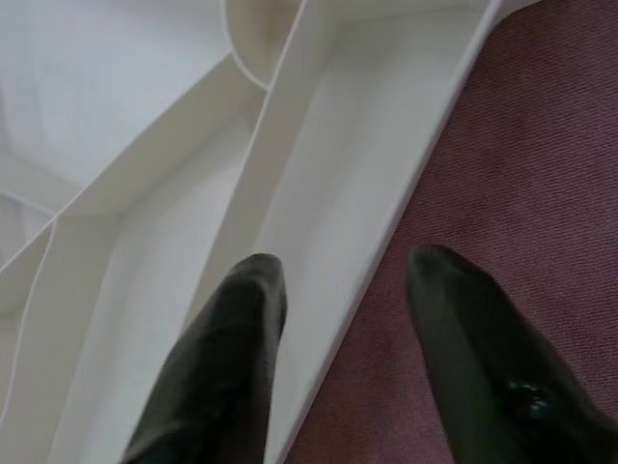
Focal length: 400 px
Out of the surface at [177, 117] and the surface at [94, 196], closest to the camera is the surface at [177, 117].
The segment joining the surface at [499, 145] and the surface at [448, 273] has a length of 3.4 in.
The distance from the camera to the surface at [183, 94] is 6.2 in.
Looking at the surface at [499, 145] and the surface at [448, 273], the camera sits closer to the surface at [448, 273].
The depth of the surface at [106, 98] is 7.7 in.
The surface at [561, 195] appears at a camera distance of 5.5 in.
